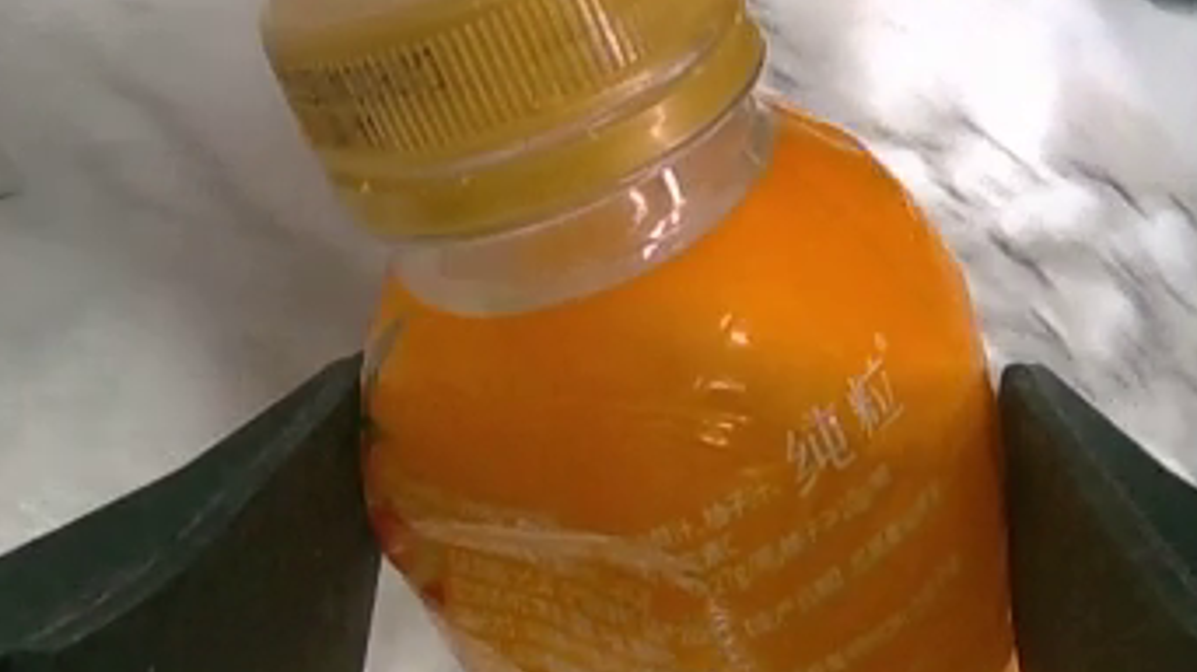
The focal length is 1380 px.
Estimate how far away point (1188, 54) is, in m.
0.305
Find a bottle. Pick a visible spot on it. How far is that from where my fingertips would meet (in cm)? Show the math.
Where the fingertips would meet: pixel (694, 397), depth ≈ 14.9 cm
Bottle: pixel (687, 467), depth ≈ 11.1 cm
Ahead = object depth - fingertip depth = 11.1 - 14.9 = -3.8 cm
Right of the fingertips ≈ 0.1 cm
Down from the fingertips ≈ 0.1 cm
Distance = √(ahead² + right² + down²) = √((-3.8)² + 0.1² + 0.1²) = 3.8 cm
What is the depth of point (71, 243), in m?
0.160
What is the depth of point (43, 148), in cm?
15.5
